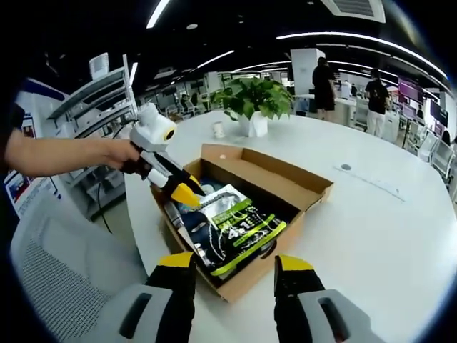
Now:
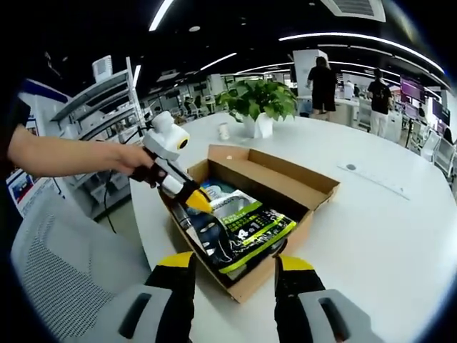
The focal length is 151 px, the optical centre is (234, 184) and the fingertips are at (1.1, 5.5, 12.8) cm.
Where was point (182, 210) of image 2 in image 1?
[175, 209]
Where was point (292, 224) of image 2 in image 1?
[282, 225]
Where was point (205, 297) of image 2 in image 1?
[199, 297]
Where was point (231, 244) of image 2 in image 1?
[221, 245]
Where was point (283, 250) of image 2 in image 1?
[272, 251]
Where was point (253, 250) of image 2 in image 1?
[244, 251]
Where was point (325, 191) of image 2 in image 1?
[319, 191]
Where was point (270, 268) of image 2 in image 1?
[261, 269]
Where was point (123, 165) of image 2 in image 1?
[111, 160]
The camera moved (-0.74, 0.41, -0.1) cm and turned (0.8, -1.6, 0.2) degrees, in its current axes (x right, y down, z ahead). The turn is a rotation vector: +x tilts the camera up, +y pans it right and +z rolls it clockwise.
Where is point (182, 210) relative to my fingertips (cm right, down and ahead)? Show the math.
In image 1: (175, 209)
Lens distortion: small
With the camera's turn undone = (175, 209) rotated by (-0.8, 1.6, -0.2) degrees = (180, 211)
Parallax in x = 180 - 182 = -2 px, too small to triangulate
Depth by eye ≈ 32.8 cm
Right of the camera ≈ -11.9 cm
Down from the camera ≈ 6.0 cm
Offset = (right, down, depth) - fingertips = (-11.9, 6.0, 32.8) - (1.1, 5.5, 12.8) = (-13.0, 0.5, 20.0) cm
Between the fingers? no
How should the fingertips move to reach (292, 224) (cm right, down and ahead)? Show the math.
In image 1: (282, 225)
Lens distortion: small
With the camera's turn undone = (282, 225) rotated by (-0.8, 1.6, -0.2) degrees = (287, 227)
Parallax in x = 287 - 292 = -5 px, too small to triangulate
Depth by eye ≈ 19.1 cm
Right of the camera ≈ 7.9 cm
Down from the camera ≈ 5.5 cm
Offset = (right, down, depth) - fingertips = (7.9, 5.5, 19.1) - (1.1, 5.5, 12.8) = (6.8, 0.0, 6.3) cm
Between the fingers? no
